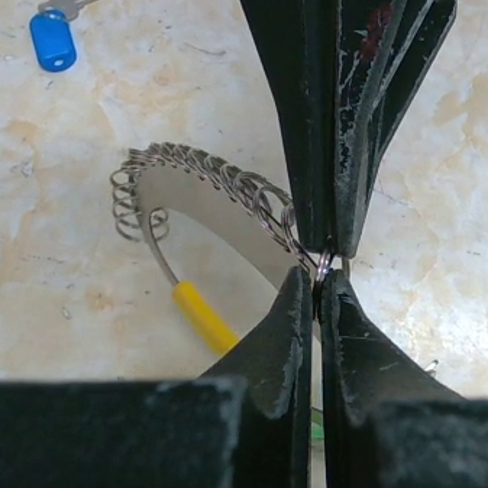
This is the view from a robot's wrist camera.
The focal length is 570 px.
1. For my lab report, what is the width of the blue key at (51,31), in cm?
2.2 centimetres
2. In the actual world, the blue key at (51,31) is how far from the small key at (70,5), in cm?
2.8 centimetres
